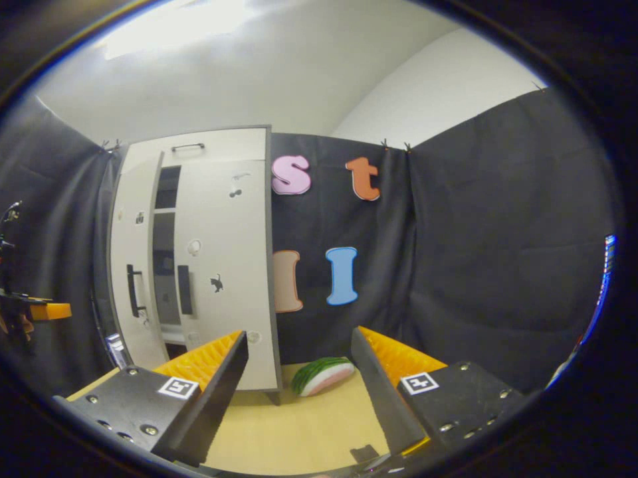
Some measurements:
Find the distance between the toy watermelon slice near (x=322, y=375) and the camera. Measure in metres. Just the number. -> 0.678
Measured from the camera, is the surface at (x=261, y=403) farther than the surface at (x=226, y=93)? -> no
For this image, determine the depth of the surface at (x=395, y=299). Measure in metres. Just the number. -> 1.062
How far off is the surface at (x=252, y=175) from whoever took this picture? Measure in metres. Just the number. -> 0.556
